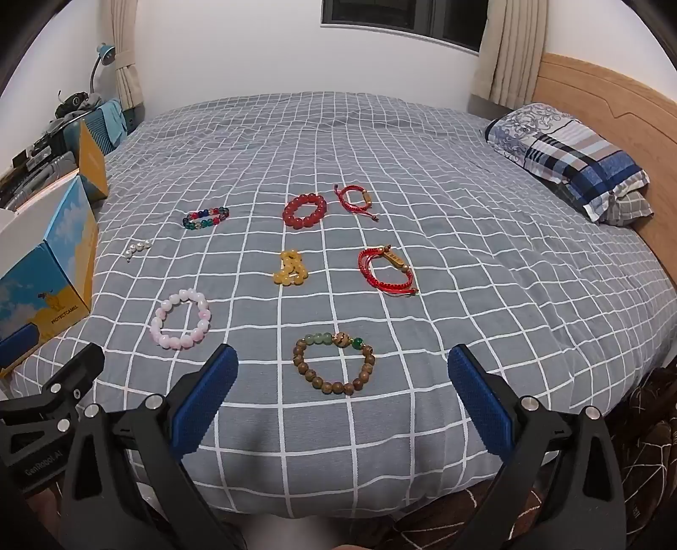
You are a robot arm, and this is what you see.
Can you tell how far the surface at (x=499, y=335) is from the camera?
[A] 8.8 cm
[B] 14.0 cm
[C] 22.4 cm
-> C
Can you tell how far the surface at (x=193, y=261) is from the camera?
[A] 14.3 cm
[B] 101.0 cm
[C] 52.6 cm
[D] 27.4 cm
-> D
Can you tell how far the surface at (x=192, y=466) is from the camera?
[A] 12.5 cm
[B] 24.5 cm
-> A
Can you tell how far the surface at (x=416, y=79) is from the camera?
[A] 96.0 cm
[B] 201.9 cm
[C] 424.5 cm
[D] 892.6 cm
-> A
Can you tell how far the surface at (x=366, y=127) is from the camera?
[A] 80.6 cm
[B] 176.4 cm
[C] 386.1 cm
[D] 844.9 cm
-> A
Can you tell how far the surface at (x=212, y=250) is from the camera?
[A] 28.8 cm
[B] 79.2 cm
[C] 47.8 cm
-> A
